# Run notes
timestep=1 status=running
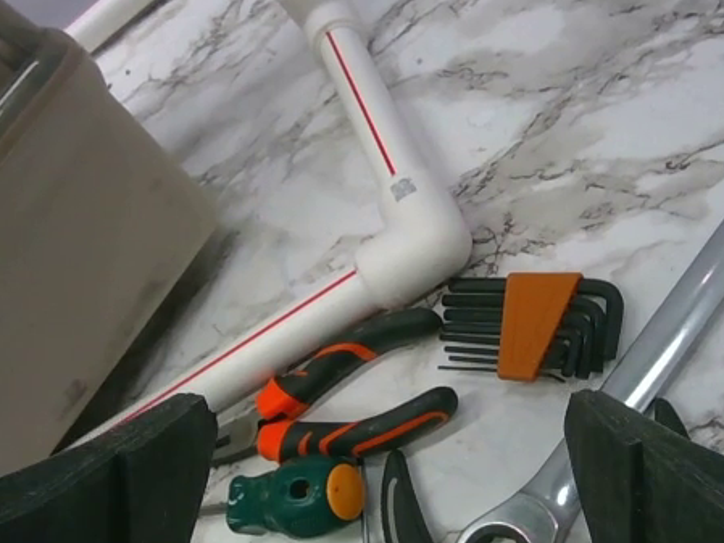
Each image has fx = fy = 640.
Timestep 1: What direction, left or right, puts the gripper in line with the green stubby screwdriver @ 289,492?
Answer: left
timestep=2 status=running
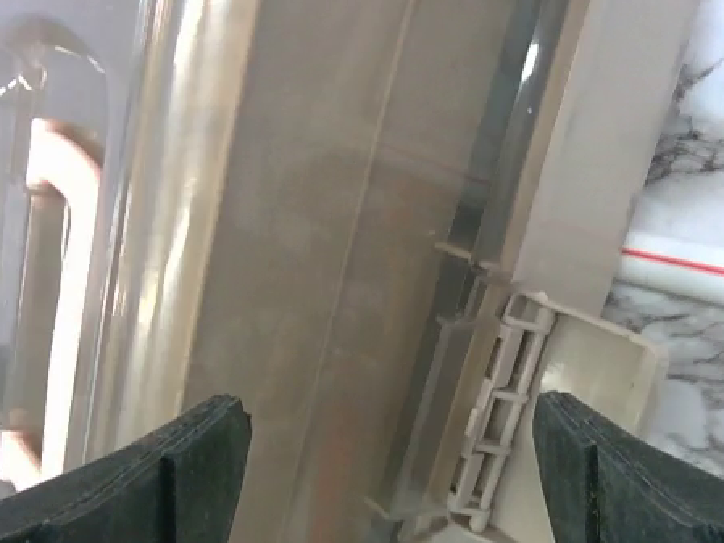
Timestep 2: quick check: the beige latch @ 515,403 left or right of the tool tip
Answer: right
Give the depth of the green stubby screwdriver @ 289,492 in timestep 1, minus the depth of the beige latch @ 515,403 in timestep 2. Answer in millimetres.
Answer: 37 mm
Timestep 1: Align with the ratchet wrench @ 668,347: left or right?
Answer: right
